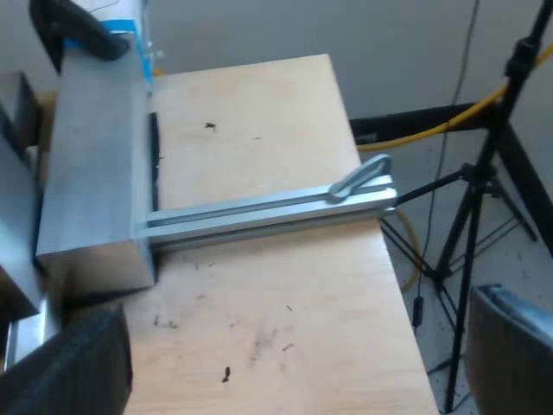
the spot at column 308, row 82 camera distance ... 67 centimeters.
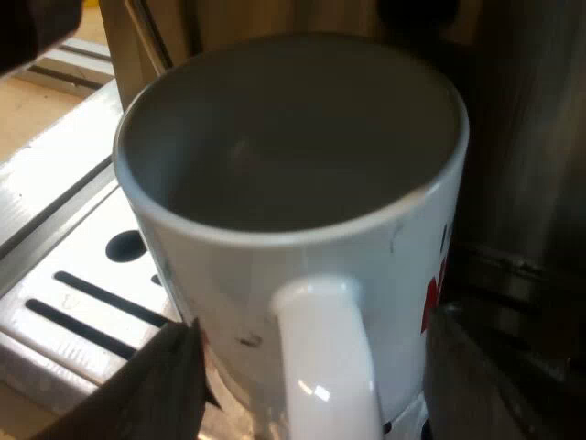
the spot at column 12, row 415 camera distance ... 22 centimeters.
